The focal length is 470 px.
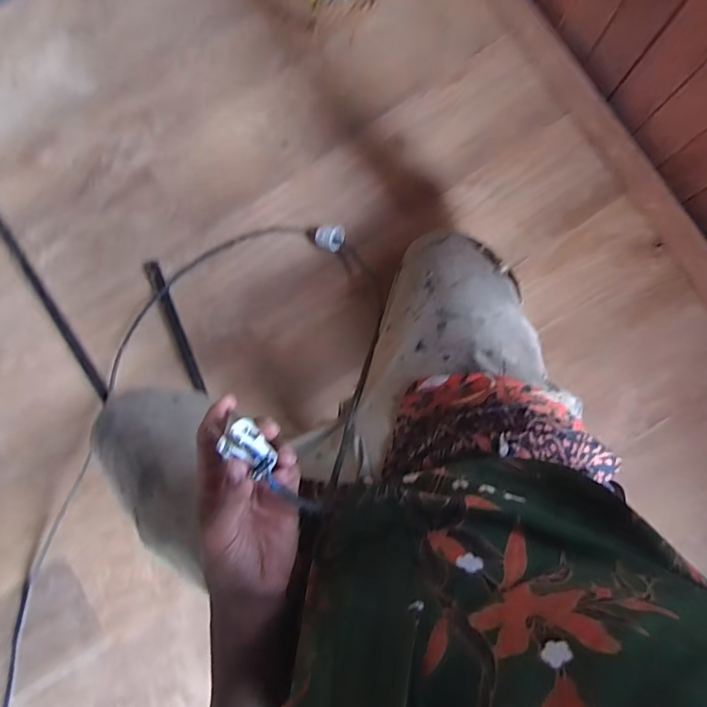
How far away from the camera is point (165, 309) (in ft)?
2.711

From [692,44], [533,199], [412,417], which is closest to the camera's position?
[412,417]

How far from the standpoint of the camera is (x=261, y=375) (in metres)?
0.816

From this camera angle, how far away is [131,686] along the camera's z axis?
79.2 centimetres

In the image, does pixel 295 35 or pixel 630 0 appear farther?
pixel 295 35

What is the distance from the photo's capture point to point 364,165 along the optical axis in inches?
32.46

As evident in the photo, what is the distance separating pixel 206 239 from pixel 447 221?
41.9 cm

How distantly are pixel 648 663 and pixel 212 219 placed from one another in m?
0.828

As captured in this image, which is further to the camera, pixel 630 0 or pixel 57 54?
pixel 57 54

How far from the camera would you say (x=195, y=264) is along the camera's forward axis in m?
0.833

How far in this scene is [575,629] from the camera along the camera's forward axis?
0.234m

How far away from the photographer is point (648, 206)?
75.8 cm

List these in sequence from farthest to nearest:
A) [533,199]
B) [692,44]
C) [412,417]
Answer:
[533,199] → [692,44] → [412,417]

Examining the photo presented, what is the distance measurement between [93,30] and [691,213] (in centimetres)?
106.6

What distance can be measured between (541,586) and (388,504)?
127mm

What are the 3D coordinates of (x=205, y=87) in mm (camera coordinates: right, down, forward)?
(-267, -481, 857)

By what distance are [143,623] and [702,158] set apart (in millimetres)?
1117

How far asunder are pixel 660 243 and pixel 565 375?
26.0 centimetres

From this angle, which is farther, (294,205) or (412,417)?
(294,205)

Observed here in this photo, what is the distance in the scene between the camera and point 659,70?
0.636 metres

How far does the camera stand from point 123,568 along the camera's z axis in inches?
31.52

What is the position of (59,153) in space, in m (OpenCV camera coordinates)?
(-0.529, -0.360, 0.855)

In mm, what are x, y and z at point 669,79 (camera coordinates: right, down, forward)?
(422, -365, 633)
